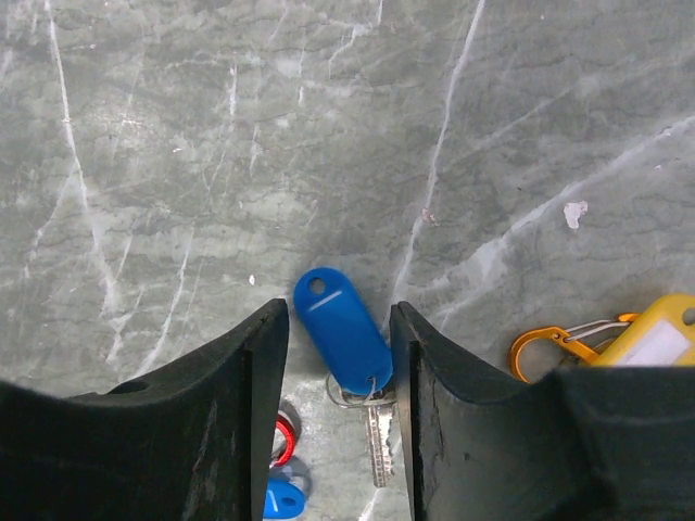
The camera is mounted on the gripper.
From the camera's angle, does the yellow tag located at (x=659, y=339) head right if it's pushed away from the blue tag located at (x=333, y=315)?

Yes.

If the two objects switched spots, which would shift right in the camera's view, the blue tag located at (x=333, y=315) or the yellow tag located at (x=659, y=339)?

The blue tag.

